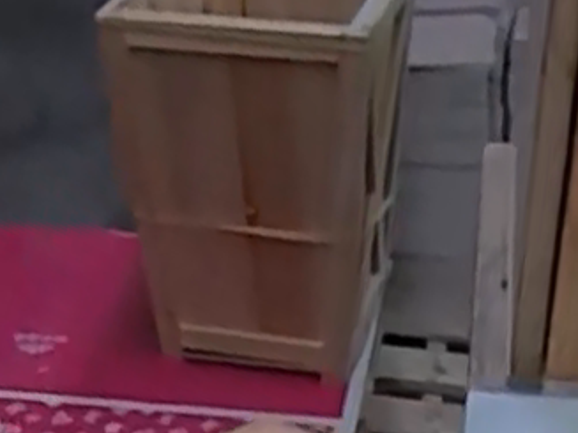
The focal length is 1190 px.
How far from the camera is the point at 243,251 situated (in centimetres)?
116.0

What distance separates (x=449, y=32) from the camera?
1.811m

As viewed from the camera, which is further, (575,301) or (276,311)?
(276,311)

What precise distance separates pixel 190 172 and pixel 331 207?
5.42 inches

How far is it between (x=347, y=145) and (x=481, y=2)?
855 millimetres

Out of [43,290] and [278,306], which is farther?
[43,290]

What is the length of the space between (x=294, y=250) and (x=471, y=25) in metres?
0.810

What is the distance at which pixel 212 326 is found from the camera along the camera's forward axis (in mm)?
1211

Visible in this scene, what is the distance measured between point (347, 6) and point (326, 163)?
9.30 inches

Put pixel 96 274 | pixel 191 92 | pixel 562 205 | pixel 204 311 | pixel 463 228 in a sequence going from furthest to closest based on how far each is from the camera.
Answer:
1. pixel 463 228
2. pixel 96 274
3. pixel 204 311
4. pixel 191 92
5. pixel 562 205

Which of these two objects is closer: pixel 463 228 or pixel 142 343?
pixel 142 343

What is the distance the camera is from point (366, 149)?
3.725 ft

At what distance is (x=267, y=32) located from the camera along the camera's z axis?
1033 millimetres

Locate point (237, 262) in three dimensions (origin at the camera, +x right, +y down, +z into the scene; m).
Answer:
(-0.050, 0.045, 1.166)

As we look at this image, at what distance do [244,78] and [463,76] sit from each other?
2.552 feet

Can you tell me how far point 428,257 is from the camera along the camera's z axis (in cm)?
181.4

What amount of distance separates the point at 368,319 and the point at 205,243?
0.728ft

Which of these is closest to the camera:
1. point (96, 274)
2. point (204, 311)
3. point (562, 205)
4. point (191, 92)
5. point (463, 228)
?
point (562, 205)

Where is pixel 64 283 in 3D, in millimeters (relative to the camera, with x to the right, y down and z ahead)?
(-258, 77, 1367)

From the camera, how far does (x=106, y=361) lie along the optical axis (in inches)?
50.87

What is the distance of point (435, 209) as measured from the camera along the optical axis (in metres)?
1.814

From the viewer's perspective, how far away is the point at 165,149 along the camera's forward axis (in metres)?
1.122

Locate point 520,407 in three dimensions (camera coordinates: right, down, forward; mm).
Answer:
(144, 119, 730)
